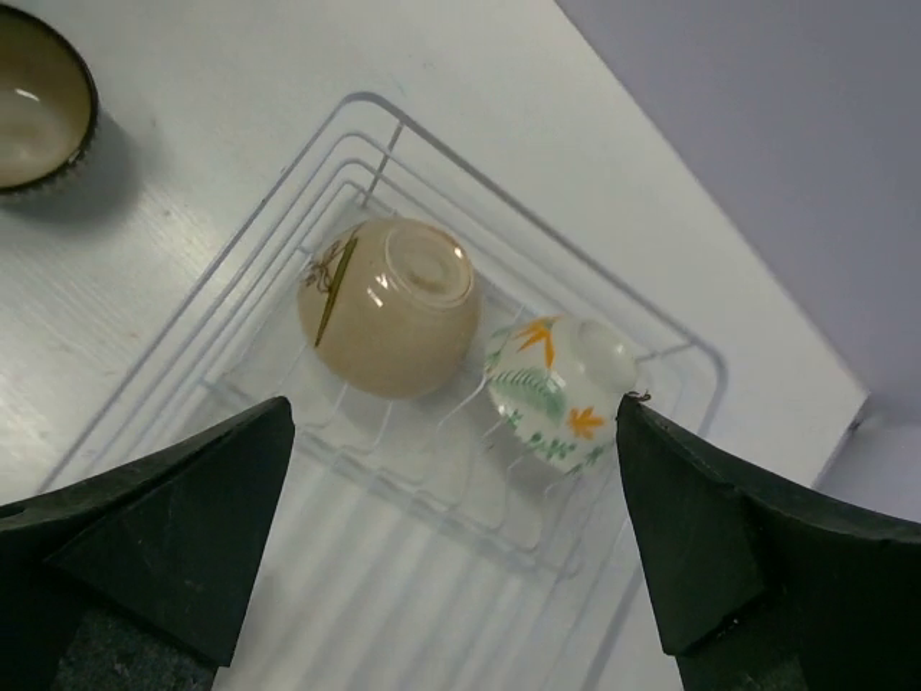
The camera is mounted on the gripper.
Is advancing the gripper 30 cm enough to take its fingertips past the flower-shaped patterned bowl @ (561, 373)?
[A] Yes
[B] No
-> A
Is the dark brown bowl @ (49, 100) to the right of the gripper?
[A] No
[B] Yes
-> A
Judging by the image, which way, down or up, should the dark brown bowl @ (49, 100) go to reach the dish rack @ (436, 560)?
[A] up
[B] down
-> B
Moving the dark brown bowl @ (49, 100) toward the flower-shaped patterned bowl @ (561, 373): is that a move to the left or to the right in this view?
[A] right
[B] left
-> A
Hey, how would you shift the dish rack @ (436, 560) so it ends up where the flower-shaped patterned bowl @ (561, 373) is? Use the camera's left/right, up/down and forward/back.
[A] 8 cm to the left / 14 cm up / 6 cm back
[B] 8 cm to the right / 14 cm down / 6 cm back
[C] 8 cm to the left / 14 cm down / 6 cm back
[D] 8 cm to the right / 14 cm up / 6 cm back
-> D
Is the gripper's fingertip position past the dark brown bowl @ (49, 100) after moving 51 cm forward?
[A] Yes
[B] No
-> A
